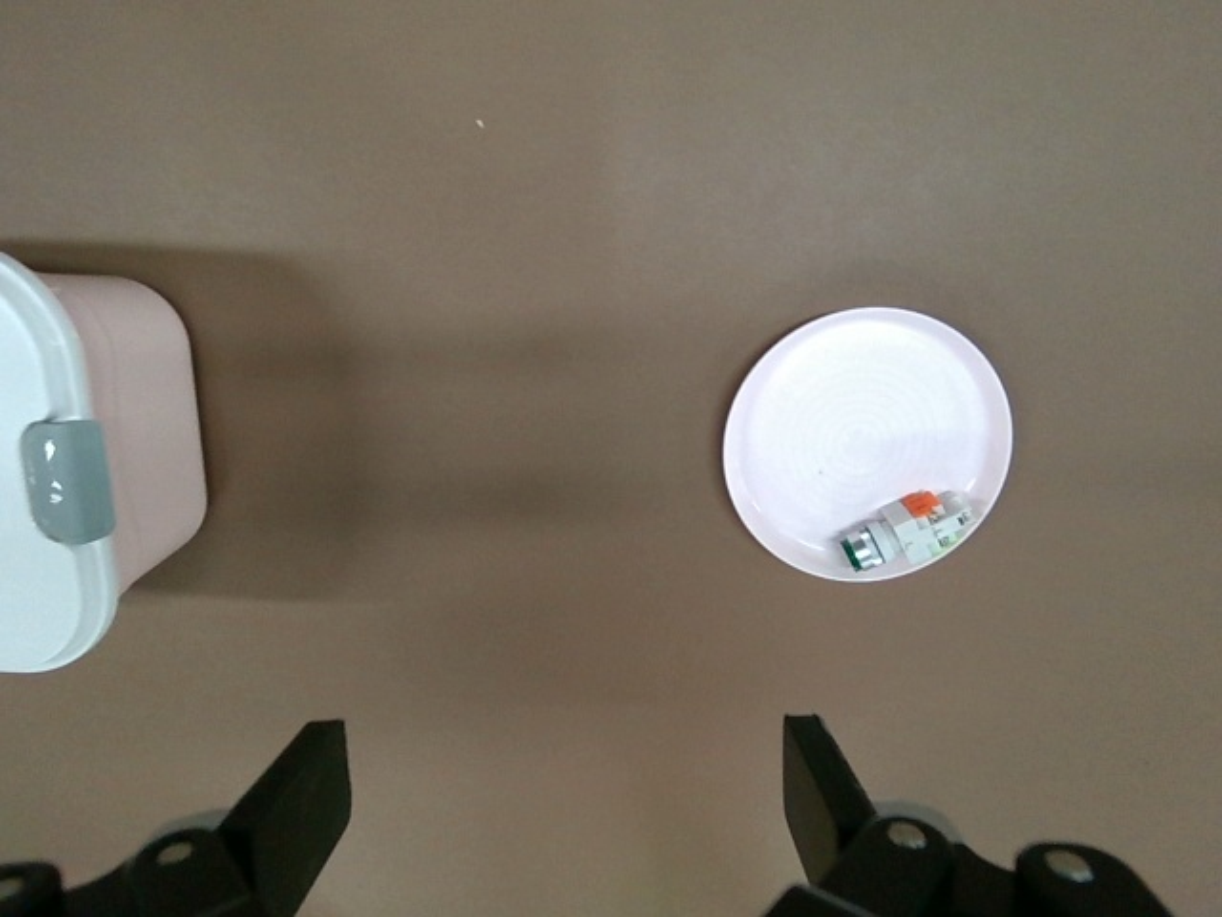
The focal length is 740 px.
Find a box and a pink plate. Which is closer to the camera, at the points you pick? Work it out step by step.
Box: pixel (60, 478), depth ≈ 37.4 cm
Pink plate: pixel (860, 430), depth ≈ 49.3 cm
Depths: 37.4 < 49.3
Answer: box
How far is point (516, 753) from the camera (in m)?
0.584
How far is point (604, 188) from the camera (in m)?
0.467
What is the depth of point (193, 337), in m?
0.513
